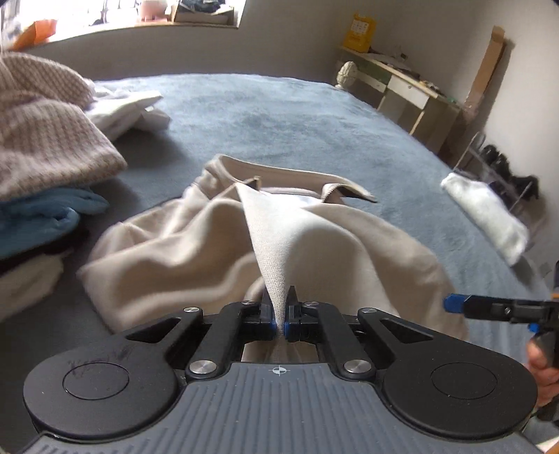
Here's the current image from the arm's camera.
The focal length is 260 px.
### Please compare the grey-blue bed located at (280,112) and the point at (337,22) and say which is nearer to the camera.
the grey-blue bed located at (280,112)

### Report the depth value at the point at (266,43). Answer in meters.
approximately 1.290 meters

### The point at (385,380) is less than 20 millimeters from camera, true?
no

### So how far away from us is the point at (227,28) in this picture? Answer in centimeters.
approximately 113.2 centimeters

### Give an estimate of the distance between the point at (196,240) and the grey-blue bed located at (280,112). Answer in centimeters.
approximately 50.4 centimeters

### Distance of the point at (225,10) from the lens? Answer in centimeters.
approximately 112.2 centimeters

